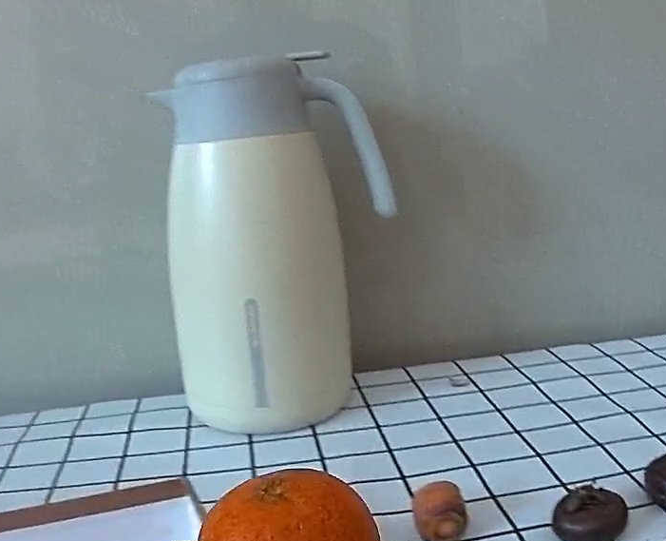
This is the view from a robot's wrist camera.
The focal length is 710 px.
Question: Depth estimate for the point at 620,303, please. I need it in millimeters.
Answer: 680 millimeters.

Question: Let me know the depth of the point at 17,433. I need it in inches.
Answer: 21.5 inches.

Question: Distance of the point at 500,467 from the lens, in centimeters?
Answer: 44.1 centimeters.

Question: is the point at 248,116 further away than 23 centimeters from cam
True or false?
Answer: True.

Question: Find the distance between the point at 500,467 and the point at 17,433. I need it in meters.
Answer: 0.390 meters.

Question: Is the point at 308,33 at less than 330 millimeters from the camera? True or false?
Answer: False.

